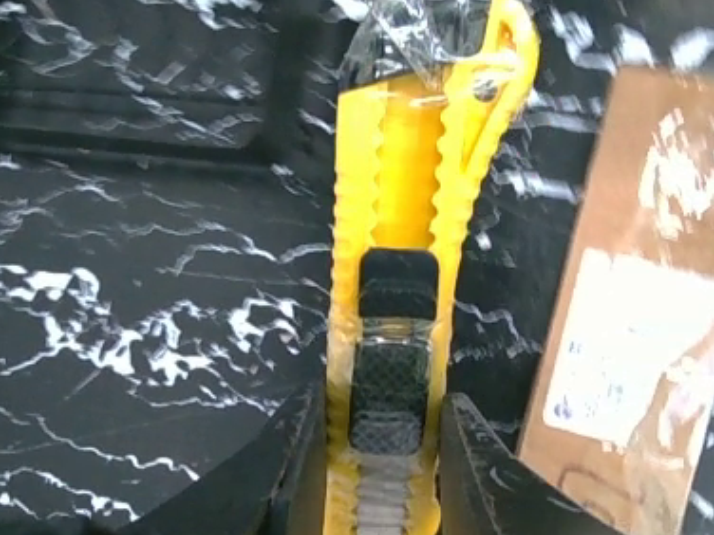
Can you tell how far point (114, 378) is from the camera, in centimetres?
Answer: 45.7 cm
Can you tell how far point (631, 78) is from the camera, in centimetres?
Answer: 31.1 cm
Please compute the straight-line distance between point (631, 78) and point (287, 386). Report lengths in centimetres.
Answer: 24.2 cm
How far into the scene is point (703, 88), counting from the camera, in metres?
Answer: 0.302 m
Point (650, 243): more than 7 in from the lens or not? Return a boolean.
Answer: true
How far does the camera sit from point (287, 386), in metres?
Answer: 0.423 m
